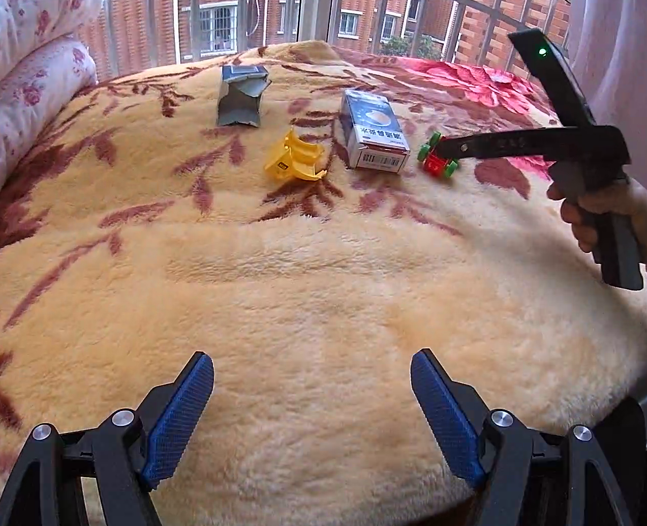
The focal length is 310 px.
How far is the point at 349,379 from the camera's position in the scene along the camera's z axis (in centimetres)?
13.3

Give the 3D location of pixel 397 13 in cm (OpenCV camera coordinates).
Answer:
(18.8, -62.5, 58.1)

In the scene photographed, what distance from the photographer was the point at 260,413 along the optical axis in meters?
0.118

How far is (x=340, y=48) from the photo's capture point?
529mm

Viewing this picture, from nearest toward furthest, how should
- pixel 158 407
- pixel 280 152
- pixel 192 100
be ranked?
pixel 158 407, pixel 280 152, pixel 192 100

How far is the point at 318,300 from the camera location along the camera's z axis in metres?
0.160

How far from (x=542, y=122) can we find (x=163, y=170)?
2.410 ft

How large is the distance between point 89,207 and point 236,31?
60.9cm

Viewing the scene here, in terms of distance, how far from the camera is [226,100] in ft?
0.909

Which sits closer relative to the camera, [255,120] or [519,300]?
[519,300]

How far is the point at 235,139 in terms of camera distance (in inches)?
10.84

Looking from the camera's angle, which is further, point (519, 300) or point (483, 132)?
point (483, 132)

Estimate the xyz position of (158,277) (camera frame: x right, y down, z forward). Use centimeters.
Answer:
(-9.0, 0.7, 15.4)

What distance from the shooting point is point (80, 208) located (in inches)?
8.13

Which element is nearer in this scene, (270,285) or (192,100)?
(270,285)

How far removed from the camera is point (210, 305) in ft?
0.481

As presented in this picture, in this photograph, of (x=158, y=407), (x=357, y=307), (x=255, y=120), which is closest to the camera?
(x=158, y=407)

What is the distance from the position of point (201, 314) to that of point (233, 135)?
0.672ft

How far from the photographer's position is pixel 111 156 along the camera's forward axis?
9.68 inches

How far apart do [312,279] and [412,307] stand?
0.056 metres

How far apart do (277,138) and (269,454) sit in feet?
0.882

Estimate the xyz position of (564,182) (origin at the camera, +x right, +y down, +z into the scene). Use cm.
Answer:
(19.3, -6.7, 18.9)

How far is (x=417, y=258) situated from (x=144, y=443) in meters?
0.172
